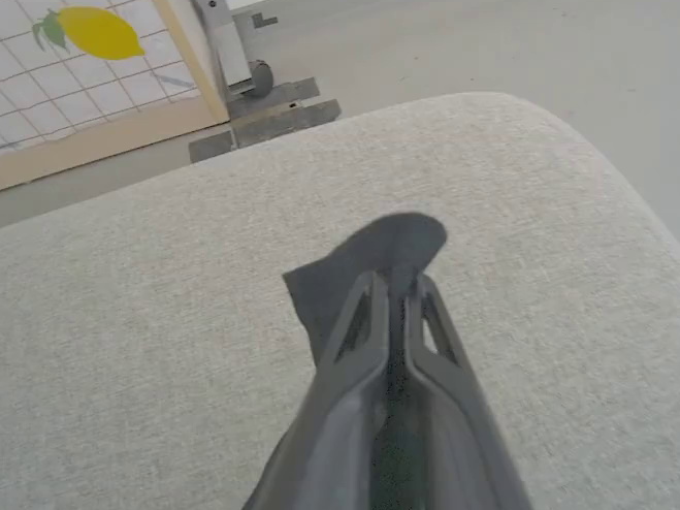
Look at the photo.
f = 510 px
From where this photo was taken, how far away is pixel 660,485 (cm)?
17.4 centimetres.
From the camera's point of view, is pixel 143,153 or pixel 550,449 farther away?
Pixel 143,153.
How far is pixel 250,64 from where the picture was taken (cm)?
82.7 centimetres.
Pixel 497,128 or pixel 358,8: which one is farther away from the camera?
Pixel 358,8.
What's the camera depth reading for pixel 442,83 (cm)?
80.3 centimetres.
